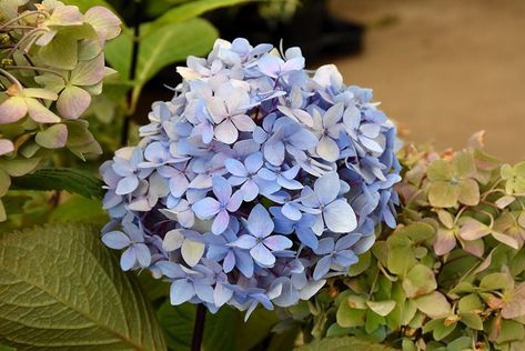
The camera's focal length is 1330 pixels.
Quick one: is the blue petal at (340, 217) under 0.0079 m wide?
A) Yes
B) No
B) No
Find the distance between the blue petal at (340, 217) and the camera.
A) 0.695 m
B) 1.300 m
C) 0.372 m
A) 0.695 m
